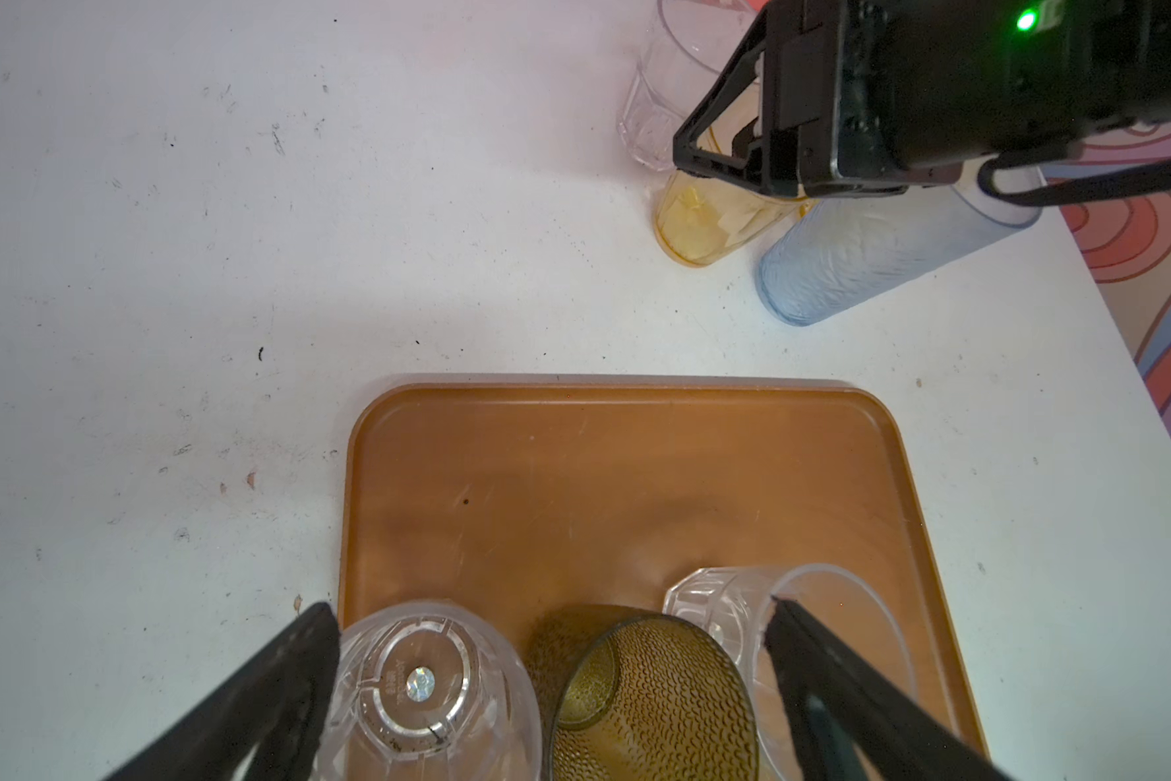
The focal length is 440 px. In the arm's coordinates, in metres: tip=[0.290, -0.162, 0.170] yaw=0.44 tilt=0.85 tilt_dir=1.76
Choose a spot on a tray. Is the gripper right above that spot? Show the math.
Tray: at (601, 483)
Going straight down, the gripper lands at: (467, 586)
Error right in the picture: about 0.078 m
Error up in the picture: about 0.053 m
Picture right, in the arm's axes = (cos(yaw), sin(yaw)) = (cos(0.44), sin(0.44)) = (0.905, 0.426)
Picture up, in the arm's axes = (-sin(yaw), cos(yaw)) = (-0.426, 0.905)
Move = error right * picture right + error up * picture up = 0.078 * (0.905, 0.426) + 0.053 * (-0.426, 0.905) = (0.048, 0.081) m
Goal = tip + move = (0.290, -0.162) + (0.048, 0.081) = (0.338, -0.081) m
Distance to move = sqrt(0.048^2 + 0.081^2) = 0.094 m
Lined up (within 0.02 m)? 0.094 >= 0.02, so no
